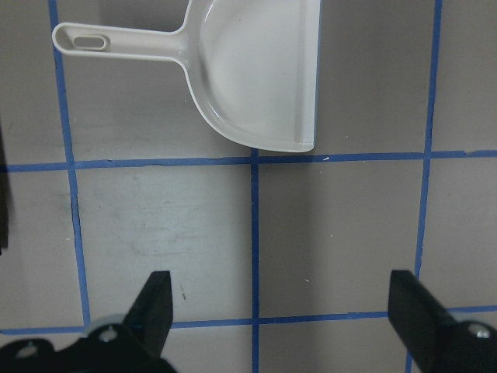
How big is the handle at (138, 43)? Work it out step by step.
Actual size ~ 13.2 cm
Edges: (52, 39), (186, 46)
Size in the image = sqrt((186 - 52)**2 + (46 - 39)**2) = 134 px
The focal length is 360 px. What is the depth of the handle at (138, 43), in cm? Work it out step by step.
Depth = focal length * actual size / size in the image = 360 * 13.2 / 134 = 35.5 cm
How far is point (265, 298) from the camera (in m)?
0.52
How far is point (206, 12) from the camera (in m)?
0.44
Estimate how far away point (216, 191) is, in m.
0.48
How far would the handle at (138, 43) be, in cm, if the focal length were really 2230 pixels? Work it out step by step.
Depth = focal length * actual size / size in the image = 2230 * 13.2 / 134 = 219.7 cm
